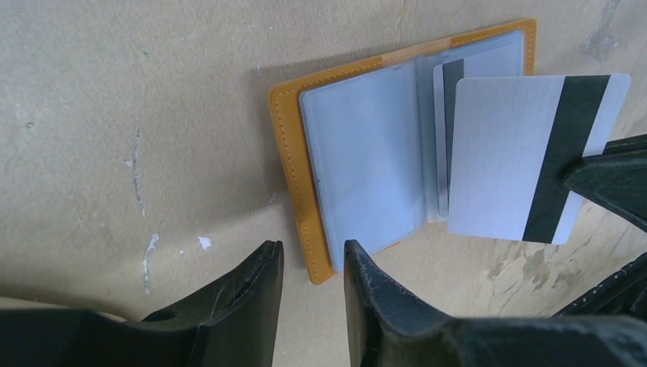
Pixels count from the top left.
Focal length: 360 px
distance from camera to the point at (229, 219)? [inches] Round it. around 7 in
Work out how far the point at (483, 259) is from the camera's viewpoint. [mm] around 256 mm
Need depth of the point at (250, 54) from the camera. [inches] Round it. around 6 in
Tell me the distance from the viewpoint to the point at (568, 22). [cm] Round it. around 21 cm
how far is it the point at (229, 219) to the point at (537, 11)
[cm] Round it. around 20 cm
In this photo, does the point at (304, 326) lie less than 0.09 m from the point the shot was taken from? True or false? false
